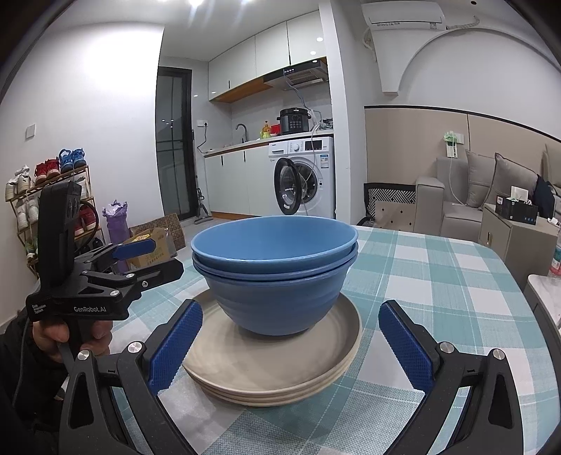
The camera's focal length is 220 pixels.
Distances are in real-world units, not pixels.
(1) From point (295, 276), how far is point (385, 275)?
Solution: 260 mm
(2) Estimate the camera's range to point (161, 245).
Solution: 1323 mm
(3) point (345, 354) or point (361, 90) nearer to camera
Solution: Point (345, 354)
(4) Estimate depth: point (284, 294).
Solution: 151 mm
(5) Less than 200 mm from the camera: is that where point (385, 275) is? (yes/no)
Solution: No
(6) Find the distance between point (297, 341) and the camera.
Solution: 208 mm
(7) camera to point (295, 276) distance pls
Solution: 144 mm
